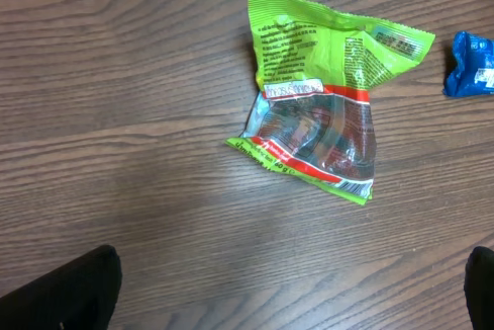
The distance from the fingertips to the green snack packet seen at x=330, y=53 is 0.189 meters.
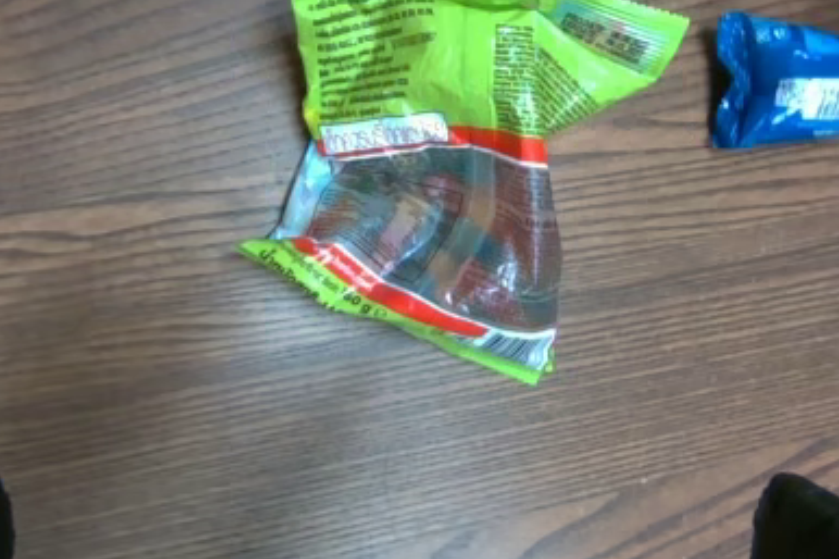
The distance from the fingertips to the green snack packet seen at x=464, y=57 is 0.189 meters.
